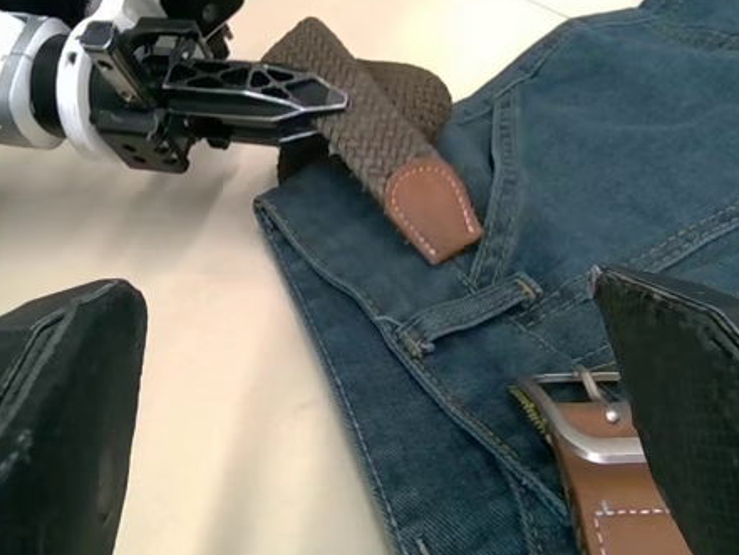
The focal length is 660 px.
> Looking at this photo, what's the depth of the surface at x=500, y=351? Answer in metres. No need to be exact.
About 0.22 m.
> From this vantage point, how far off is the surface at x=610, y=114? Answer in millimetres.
It's 307 mm away.
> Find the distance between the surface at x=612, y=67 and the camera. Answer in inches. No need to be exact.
It's about 13 in away.
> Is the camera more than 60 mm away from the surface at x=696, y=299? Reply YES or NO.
YES.
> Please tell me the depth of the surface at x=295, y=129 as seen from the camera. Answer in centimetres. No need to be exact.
It's roughly 28 cm from the lens.
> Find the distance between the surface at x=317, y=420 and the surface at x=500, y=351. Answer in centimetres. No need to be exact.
Roughly 6 cm in a straight line.
